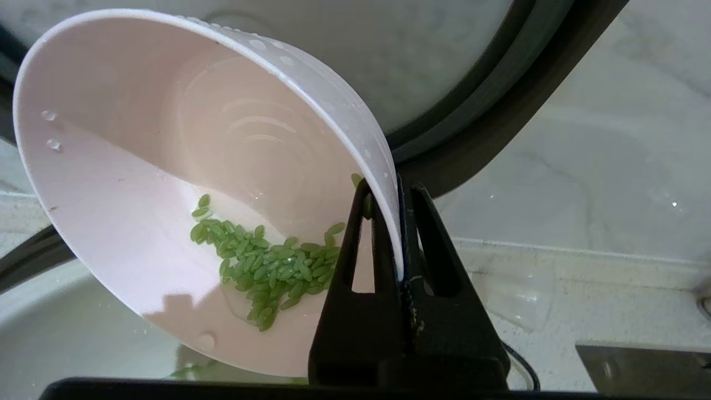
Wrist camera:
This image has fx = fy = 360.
### Where along the depth axis is the spot at pixel (100,169), counting from the camera in meters?
0.165 meters

### The spot at pixel (107,195) closer than 0.27 meters to the lens? (Y/N)
Y

### What's the distance to the spot at pixel (140,251) from the camera position in meters?
0.181 meters

### The spot at pixel (71,186) closer than 0.3 meters to the lens? (Y/N)
Y

